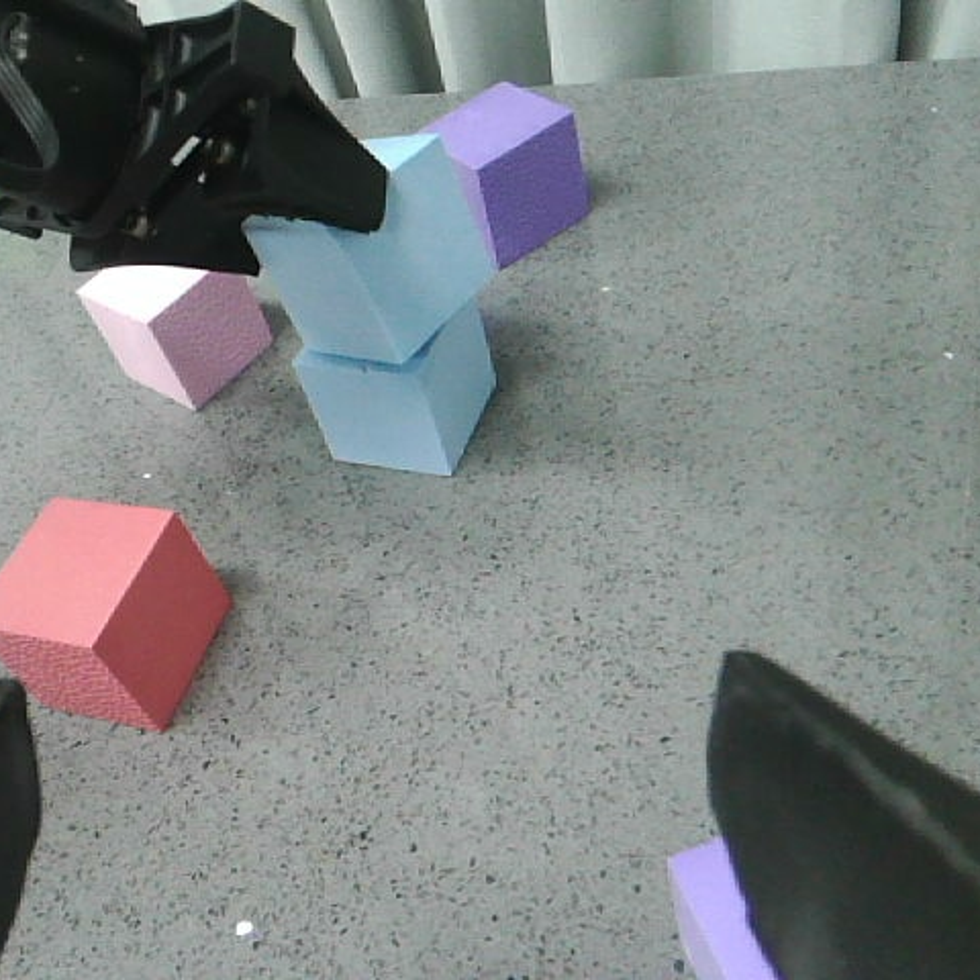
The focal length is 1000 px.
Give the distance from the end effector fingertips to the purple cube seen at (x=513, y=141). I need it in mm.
423

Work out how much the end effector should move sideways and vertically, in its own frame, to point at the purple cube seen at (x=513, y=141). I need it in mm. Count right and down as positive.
(66, -47)

